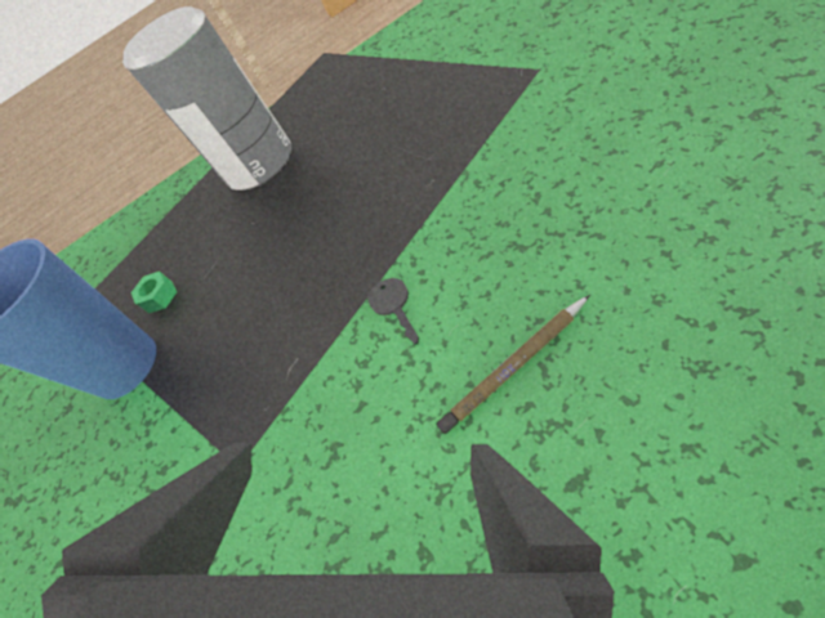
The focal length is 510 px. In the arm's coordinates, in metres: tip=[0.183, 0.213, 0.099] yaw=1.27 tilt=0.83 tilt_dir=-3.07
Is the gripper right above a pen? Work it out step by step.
Pen: at (509, 367)
Where the gripper would land if lowered straight down: (437, 514)
Gap right in the image: about 0.042 m
Gap up in the image: about 0.063 m
Image right, in the arm's axes = (cos(yaw), sin(yaw)) = (cos(1.27), sin(1.27)) = (0.296, 0.955)
Image up, in the arm's axes = (-sin(yaw), cos(yaw)) = (-0.955, 0.296)
Move = gap right * image right + gap up * image up = 0.042 * (0.296, 0.955) + 0.063 * (-0.955, 0.296) = (-0.048, 0.059) m
Goal = tip + move = (0.183, 0.213) + (-0.048, 0.059) = (0.135, 0.272) m
Length of the move = sqrt((-0.048)^2 + 0.059^2) = 0.076 m
Lined up (within 0.02 m)? 0.076 >= 0.02, so no
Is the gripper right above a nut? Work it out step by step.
Nut: at (157, 296)
Where the gripper would land if lowered straight down: (437, 514)
Gap right in the image: about -0.205 m
Gap up in the image: about 0.169 m
Image right, in the arm's axes = (cos(yaw), sin(yaw)) = (cos(1.27), sin(1.27)) = (0.296, 0.955)
Image up, in the arm's axes = (-sin(yaw), cos(yaw)) = (-0.955, 0.296)
Move = gap right * image right + gap up * image up = -0.205 * (0.296, 0.955) + 0.169 * (-0.955, 0.296) = (-0.222, -0.146) m
Goal = tip + move = (0.183, 0.213) + (-0.222, -0.146) = (-0.039, 0.067) m
Length of the move = sqrt((-0.222)^2 + (-0.146)^2) = 0.266 m
Lined up (within 0.02 m)? 0.266 >= 0.02, so no
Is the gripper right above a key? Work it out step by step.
Key: at (392, 304)
Where the gripper would land if lowered straight down: (437, 514)
Gap right in the image: about -0.022 m
Gap up in the image: about 0.120 m
Image right, in the arm's axes = (cos(yaw), sin(yaw)) = (cos(1.27), sin(1.27)) = (0.296, 0.955)
Image up, in the arm's axes = (-sin(yaw), cos(yaw)) = (-0.955, 0.296)
Move = gap right * image right + gap up * image up = -0.022 * (0.296, 0.955) + 0.120 * (-0.955, 0.296) = (-0.121, 0.015) m
Goal = tip + move = (0.183, 0.213) + (-0.121, 0.015) = (0.062, 0.228) m
Length of the move = sqrt((-0.121)^2 + 0.015^2) = 0.122 m
Lined up (within 0.02 m)? 0.122 >= 0.02, so no
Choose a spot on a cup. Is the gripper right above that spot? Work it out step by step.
Cup: at (66, 326)
Where the gripper would land if lowered straight down: (437, 514)
Gap right in the image: about -0.197 m
Gap up in the image: about 0.106 m
Image right, in the arm's axes = (cos(yaw), sin(yaw)) = (cos(1.27), sin(1.27)) = (0.296, 0.955)
Image up, in the arm's axes = (-sin(yaw), cos(yaw)) = (-0.955, 0.296)
Move = gap right * image right + gap up * image up = -0.197 * (0.296, 0.955) + 0.106 * (-0.955, 0.296) = (-0.160, -0.157) m
Goal = tip + move = (0.183, 0.213) + (-0.160, -0.157) = (0.023, 0.056) m
Length of the move = sqrt((-0.160)^2 + (-0.157)^2) = 0.224 m
Lined up (within 0.02 m)? 0.224 >= 0.02, so no
